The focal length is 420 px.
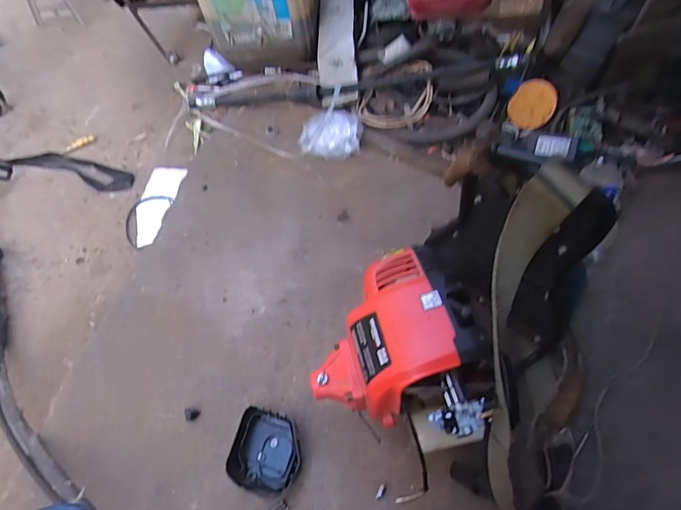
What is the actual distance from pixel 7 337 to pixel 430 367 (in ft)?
3.35

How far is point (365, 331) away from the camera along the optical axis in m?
0.51

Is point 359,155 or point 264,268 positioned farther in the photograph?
point 359,155

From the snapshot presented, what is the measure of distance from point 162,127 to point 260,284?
0.72 metres

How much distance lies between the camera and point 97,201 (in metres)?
1.17

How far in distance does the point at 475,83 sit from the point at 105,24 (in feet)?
5.06

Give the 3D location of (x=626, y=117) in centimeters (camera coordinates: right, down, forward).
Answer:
(67.9, -32.8, 101.0)

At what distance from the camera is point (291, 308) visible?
834 mm

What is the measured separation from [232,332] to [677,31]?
1.07 m

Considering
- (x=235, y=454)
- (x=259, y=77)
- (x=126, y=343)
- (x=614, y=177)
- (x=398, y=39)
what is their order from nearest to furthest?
(x=235, y=454) < (x=126, y=343) < (x=614, y=177) < (x=398, y=39) < (x=259, y=77)

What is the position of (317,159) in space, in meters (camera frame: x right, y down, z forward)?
(-0.056, -0.226, 1.006)

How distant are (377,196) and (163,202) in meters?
0.57

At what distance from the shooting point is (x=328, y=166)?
0.99m

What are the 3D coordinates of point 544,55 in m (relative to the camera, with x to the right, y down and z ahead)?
(0.466, -0.457, 0.971)

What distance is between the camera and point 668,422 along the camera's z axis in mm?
745

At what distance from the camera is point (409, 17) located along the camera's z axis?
1.03 m

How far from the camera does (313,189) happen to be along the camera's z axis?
3.184 ft

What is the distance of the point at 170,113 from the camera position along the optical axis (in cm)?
132.2

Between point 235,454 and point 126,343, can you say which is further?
point 126,343

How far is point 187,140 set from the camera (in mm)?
1244

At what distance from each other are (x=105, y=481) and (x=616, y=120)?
1.22 m

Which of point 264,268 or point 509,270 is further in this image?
point 264,268

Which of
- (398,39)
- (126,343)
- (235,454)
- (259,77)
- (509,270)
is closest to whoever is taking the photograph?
(509,270)
